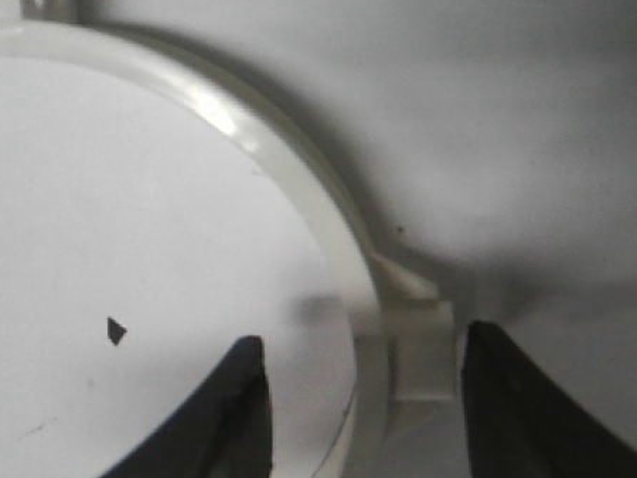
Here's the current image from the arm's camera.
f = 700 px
[request] How far is the spot at pixel (404,193) from where the picture was taken?
[reply] around 5.3 inches
[request] How far is the spot at pixel (239,255) from where the picture was taken?
[reply] around 5.5 inches
[request] How far is the spot at pixel (358,460) from where the picture was taken?
[reply] around 5.0 inches
